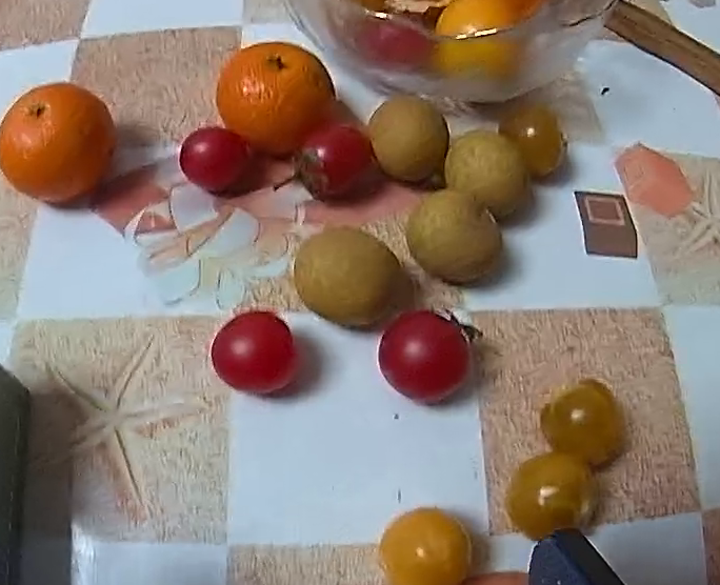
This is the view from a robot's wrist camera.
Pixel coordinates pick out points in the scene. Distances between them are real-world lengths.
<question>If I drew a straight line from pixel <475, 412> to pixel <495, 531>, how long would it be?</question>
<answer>3.2 cm</answer>
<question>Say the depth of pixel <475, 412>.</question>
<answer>17.1 cm</answer>
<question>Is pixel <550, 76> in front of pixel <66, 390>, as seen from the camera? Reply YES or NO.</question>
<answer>NO</answer>
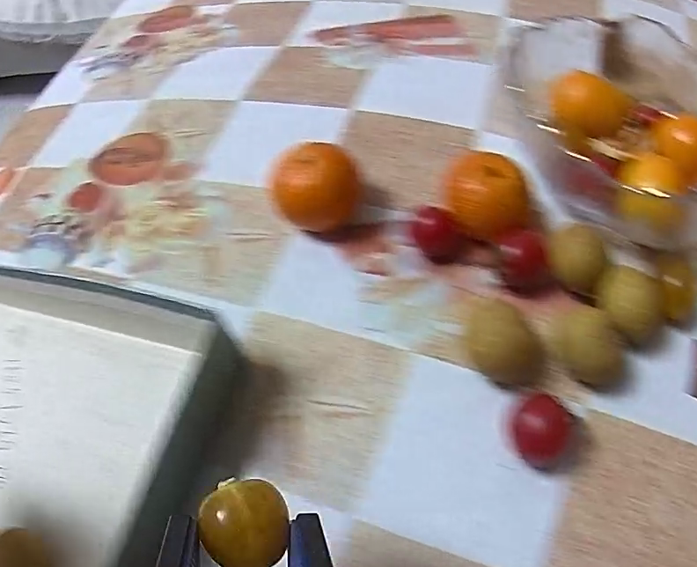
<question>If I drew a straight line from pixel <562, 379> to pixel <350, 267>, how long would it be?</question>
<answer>9.5 cm</answer>
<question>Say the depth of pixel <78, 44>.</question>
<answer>106.3 cm</answer>
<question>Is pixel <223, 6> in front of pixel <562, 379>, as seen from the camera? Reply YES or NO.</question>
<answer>NO</answer>
